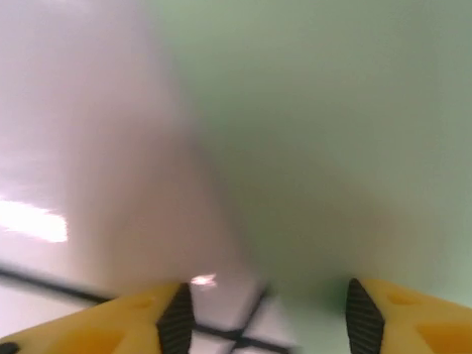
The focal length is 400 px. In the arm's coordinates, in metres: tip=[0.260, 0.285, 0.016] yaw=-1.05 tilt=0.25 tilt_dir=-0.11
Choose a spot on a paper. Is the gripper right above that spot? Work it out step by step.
Paper: at (391, 90)
Going straight down, the gripper lands at: (264, 286)
Error right in the image: about 0.030 m
Error up in the image: about 0.048 m
Image right, in the arm's axes = (cos(yaw), sin(yaw)) = (cos(-1.05), sin(-1.05)) = (0.498, -0.867)
Image up, in the arm's axes = (-sin(yaw), cos(yaw)) = (0.867, 0.498)
Move = error right * image right + error up * image up = 0.030 * (0.498, -0.867) + 0.048 * (0.867, 0.498) = (0.057, -0.002) m
Target = tip + move = (0.260, 0.285) + (0.057, -0.002) = (0.317, 0.283) m
Length of the move = sqrt(0.057^2 + (-0.002)^2) = 0.057 m
Lined up (within 0.02 m)? 0.057 >= 0.02, so no
